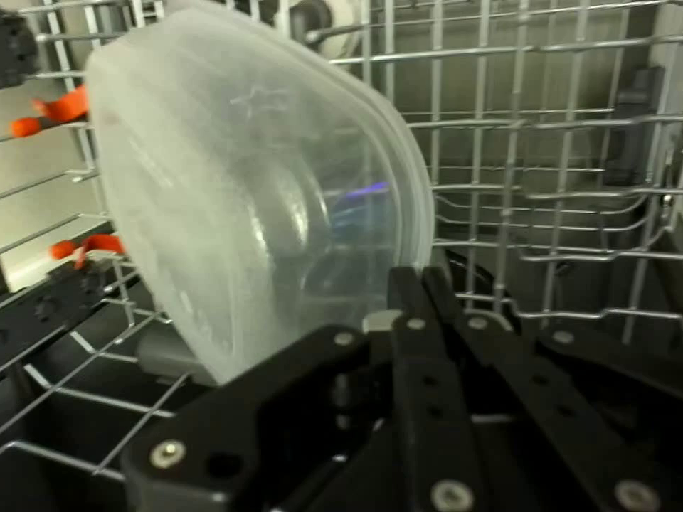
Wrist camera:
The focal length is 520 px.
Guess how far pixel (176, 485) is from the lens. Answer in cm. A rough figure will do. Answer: The camera is 8 centimetres from pixel (176, 485).
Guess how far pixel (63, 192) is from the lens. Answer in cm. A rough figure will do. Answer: The camera is 44 centimetres from pixel (63, 192).
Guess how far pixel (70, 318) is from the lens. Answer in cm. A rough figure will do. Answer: The camera is 42 centimetres from pixel (70, 318).
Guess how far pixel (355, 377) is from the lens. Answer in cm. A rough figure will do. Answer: The camera is 12 centimetres from pixel (355, 377).
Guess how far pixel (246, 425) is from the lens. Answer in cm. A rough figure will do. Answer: The camera is 9 centimetres from pixel (246, 425).
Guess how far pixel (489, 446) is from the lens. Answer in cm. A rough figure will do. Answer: The camera is 9 centimetres from pixel (489, 446).
